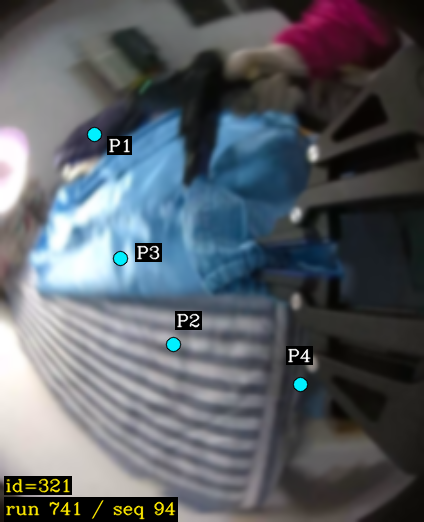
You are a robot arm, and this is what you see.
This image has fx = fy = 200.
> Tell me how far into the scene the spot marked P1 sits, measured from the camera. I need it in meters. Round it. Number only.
0.42
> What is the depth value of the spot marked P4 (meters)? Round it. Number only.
0.13
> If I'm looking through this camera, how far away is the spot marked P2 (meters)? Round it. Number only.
0.18
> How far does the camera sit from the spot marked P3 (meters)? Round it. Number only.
0.26
